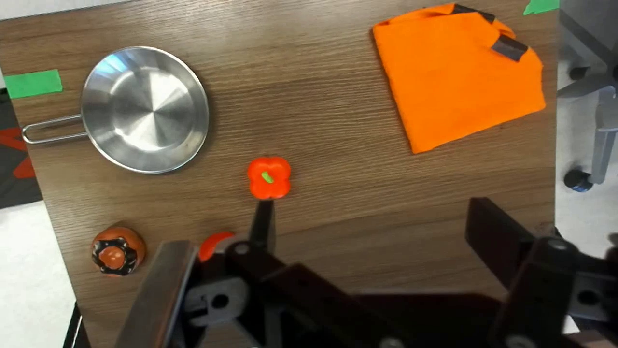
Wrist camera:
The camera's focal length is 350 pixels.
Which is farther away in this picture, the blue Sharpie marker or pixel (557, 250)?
Not in view.
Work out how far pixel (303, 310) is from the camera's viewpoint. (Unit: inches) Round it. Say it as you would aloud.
Three inches.
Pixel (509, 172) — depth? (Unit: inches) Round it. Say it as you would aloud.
Eighteen inches.
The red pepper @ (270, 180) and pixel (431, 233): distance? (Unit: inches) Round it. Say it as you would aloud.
Nine inches.
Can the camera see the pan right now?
Yes.
